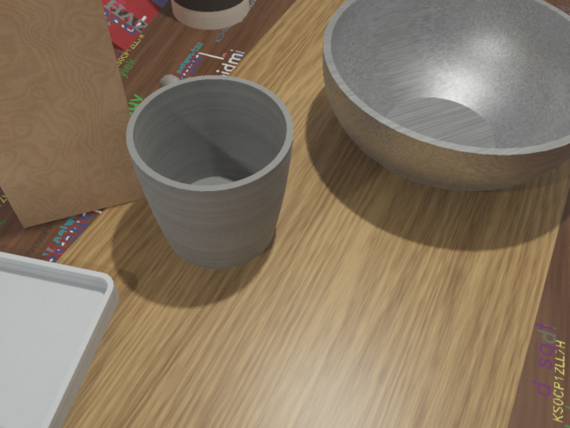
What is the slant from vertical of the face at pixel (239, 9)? 0 deg.
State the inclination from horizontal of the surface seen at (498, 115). 33 deg.
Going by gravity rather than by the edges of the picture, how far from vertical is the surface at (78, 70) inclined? 0 deg.
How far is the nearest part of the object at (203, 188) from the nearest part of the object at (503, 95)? 35 mm.
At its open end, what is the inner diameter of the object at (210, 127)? 69 mm.
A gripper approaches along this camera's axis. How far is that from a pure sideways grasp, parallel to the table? 52 deg.
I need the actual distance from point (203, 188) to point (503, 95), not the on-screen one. 227 mm.
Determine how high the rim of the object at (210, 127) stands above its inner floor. 64 mm.
